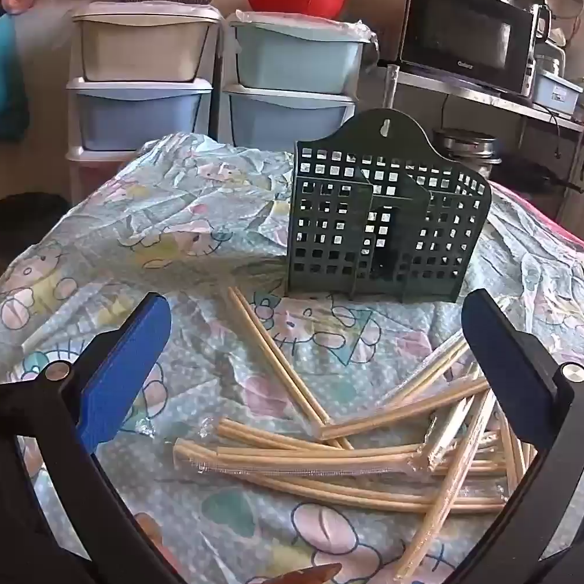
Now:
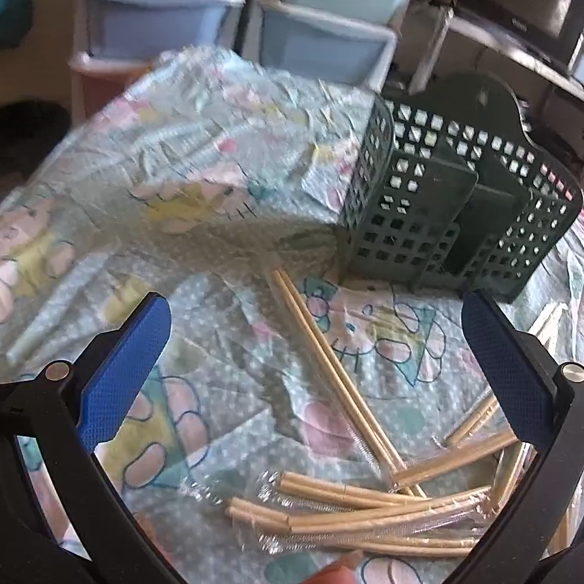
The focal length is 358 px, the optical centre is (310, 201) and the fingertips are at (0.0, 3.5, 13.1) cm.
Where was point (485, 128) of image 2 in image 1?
[396, 155]
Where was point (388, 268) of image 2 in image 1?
[323, 279]
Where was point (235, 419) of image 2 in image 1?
[189, 386]
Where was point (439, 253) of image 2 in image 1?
[363, 260]
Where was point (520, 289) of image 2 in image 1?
[459, 287]
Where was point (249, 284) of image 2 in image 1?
[209, 298]
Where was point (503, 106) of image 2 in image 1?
[409, 132]
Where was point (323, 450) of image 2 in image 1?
[261, 410]
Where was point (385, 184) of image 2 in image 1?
[299, 207]
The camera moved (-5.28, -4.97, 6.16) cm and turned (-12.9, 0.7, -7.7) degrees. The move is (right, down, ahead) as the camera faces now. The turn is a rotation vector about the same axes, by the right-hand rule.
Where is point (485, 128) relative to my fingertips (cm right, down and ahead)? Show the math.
In image 1: (396, 155)
Lens distortion: too large to triangulate
Estimated depth ≈ 26.1 cm
Right of the camera ≈ 14.2 cm
Down from the camera ≈ -5.9 cm
From the fingertips = (right, down, depth) - fingertips = (14.2, -5.9, 26.1) - (0.0, 3.5, 13.1) = (14.2, -9.4, 13.0) cm
Between the fingers? no
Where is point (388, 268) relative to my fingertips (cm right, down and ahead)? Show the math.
In image 1: (323, 279)
Lens distortion: small
Without the rotation = (323, 279) rotated by (12.9, -0.7, 7.7) degrees = (313, 198)
Parallax in x = 313 - 388 = -75 px
Pixels from centre = 313 - 310 = 3 px
Depth = (focal length × move right - pixels from centre × move ahead) / parallax = (358 × (-5.28) - 3 × 6.16) / (-75) = (-1890.24 - 18.48) / (-75) = -1908.72 / (-75) = 25.4 cm
Right of the camera ≈ 5.8 cm
Down from the camera ≈ 4.9 cm
From the fingertips = (right, down, depth) - fingertips = (5.8, 4.9, 25.4) - (0.0, 3.5, 13.1) = (5.8, 1.4, 12.3) cm
Between the fingers? no
